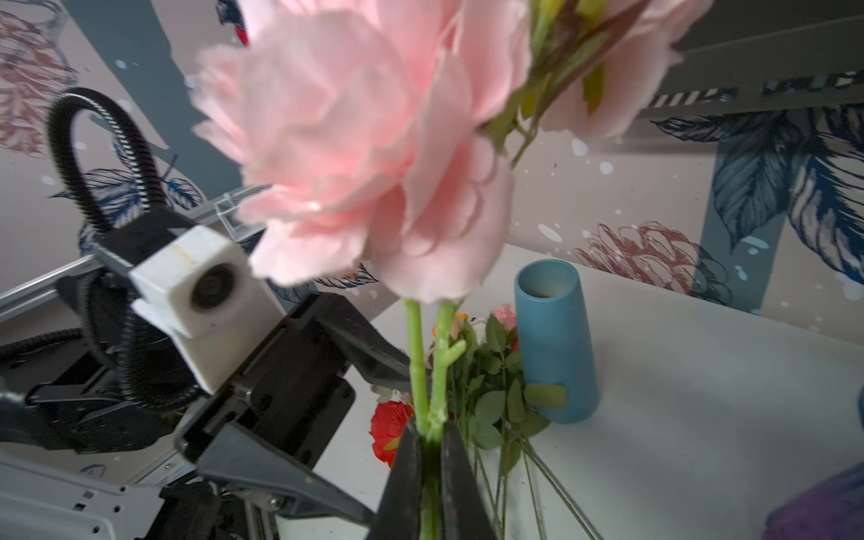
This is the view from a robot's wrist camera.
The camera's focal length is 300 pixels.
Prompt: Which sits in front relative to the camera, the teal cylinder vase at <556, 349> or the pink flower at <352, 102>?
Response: the pink flower

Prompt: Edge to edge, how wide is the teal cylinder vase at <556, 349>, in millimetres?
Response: ~82 mm

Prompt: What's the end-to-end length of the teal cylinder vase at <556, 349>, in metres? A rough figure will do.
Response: ~0.22 m

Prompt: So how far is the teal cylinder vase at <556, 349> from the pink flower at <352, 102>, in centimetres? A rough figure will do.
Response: ~37 cm

